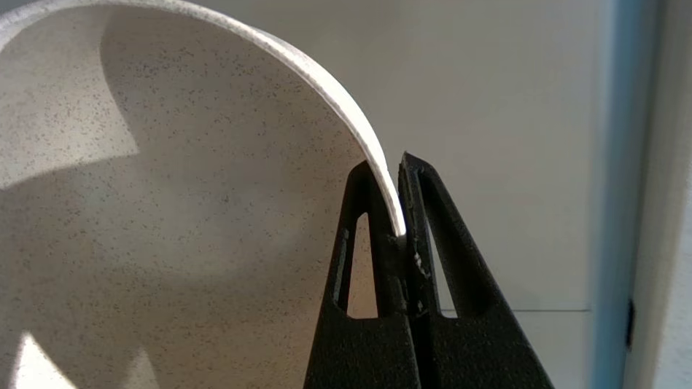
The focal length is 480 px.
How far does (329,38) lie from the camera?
0.227 m

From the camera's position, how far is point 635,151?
23.1 cm

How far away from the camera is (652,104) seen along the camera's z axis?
0.708 ft

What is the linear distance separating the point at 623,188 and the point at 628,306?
0.087 m

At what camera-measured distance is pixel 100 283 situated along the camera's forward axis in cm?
19.8

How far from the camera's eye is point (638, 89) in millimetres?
215

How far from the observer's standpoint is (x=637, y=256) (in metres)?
0.260

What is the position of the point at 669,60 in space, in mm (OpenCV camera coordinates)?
(139, -58, 200)

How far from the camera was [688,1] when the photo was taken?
0.183 meters

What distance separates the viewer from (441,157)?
24.9cm

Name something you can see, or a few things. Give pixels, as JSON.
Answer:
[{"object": "speckled cream bowl", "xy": [111, 218]}]

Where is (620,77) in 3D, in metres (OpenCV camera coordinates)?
(0.126, -0.054, 0.214)
